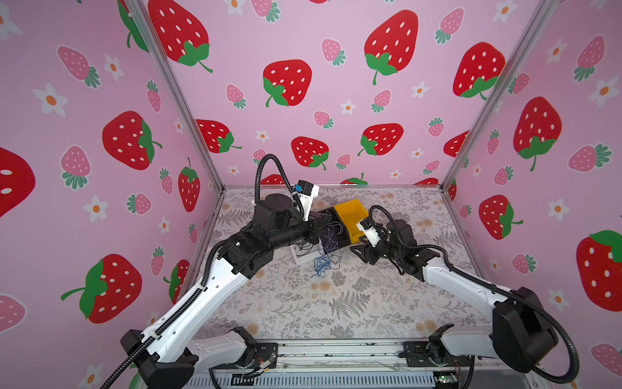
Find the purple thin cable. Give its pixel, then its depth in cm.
(322, 229), 61.6 cm
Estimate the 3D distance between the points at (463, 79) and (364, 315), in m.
0.93
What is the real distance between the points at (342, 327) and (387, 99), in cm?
86.5
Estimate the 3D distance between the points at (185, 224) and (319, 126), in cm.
69.8
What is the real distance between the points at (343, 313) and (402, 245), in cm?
36.1
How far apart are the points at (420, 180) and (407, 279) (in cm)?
57.5
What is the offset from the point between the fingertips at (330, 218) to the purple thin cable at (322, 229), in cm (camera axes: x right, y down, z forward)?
-2.2, 2.8, -2.9
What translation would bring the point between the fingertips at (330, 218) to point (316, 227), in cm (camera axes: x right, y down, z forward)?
-3.8, 1.7, -9.8
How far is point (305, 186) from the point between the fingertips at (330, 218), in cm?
13.9
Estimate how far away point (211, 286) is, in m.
0.42
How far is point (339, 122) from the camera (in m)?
1.00
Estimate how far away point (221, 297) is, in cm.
43.8
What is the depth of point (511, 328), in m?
0.41
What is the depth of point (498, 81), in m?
0.87
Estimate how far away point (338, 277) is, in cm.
92.6
